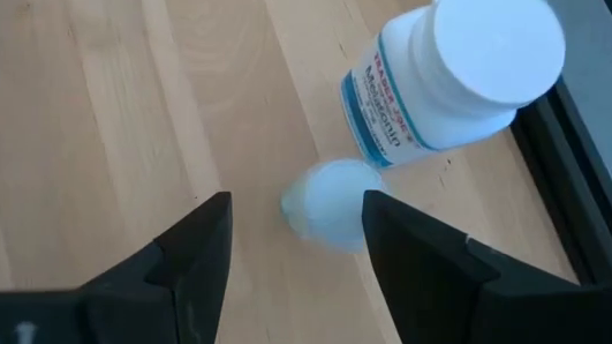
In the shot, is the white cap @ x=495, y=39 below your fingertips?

no

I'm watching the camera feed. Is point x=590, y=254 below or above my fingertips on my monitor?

below

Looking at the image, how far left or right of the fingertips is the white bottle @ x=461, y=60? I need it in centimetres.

4.1 cm to the right

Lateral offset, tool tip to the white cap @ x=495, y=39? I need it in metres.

0.050 m to the right

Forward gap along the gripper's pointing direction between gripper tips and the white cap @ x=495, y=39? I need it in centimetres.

approximately 0.9 cm

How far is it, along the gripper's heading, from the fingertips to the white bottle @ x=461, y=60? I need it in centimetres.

approximately 0.6 cm

